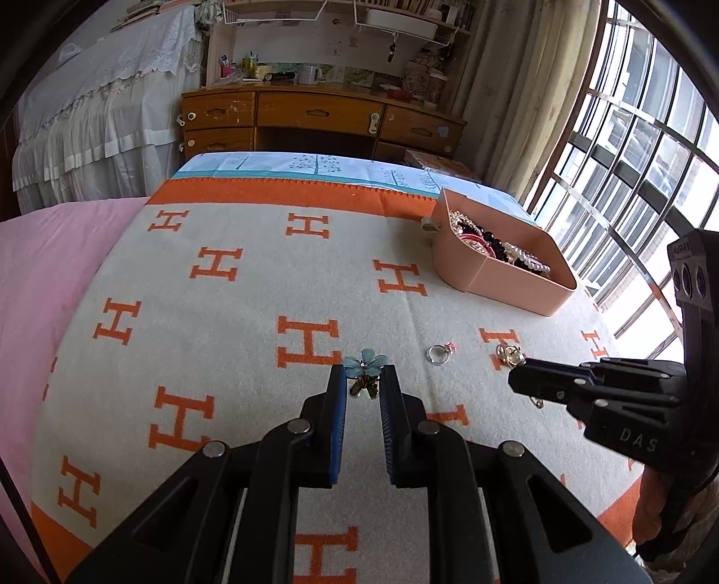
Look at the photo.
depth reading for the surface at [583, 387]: 9.5 cm.
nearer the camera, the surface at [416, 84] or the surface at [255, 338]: The surface at [255, 338].
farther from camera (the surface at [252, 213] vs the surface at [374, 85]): The surface at [374, 85].
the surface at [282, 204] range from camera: 31.0 cm.
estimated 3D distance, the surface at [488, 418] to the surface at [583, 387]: 9.5 cm.
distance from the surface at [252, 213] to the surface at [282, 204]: 4.0 cm.
